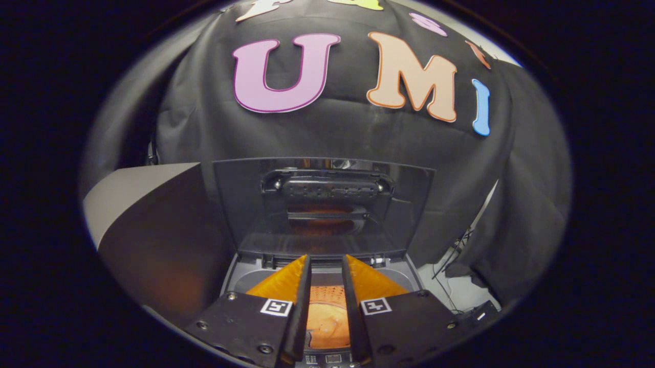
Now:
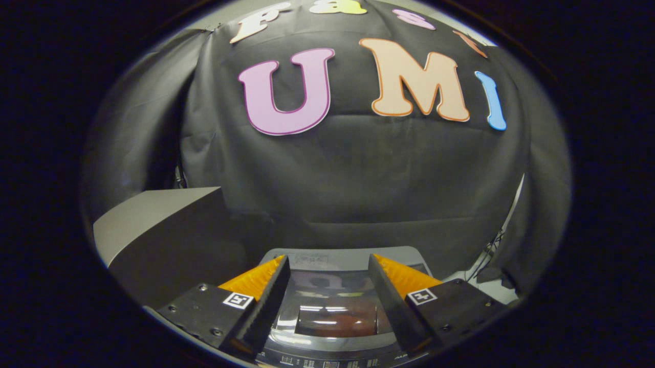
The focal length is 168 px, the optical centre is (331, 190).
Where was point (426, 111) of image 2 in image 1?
[416, 107]
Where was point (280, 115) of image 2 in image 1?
[269, 93]
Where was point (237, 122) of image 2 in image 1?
[221, 97]
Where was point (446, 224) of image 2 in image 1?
[418, 215]
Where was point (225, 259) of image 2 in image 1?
[203, 245]
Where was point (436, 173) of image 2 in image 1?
[415, 166]
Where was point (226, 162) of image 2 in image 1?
[203, 139]
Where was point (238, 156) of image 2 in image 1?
[217, 132]
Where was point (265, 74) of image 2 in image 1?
[263, 51]
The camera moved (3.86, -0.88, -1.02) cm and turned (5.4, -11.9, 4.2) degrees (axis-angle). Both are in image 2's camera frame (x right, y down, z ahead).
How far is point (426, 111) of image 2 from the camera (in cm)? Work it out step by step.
In image 1: (416, 107)
Lens distortion: too large to triangulate
Depth by eye ≈ 33.9 cm
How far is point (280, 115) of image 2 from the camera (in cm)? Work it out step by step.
In image 1: (269, 93)
Lens distortion: too large to triangulate
Depth by eye ≈ 40.9 cm
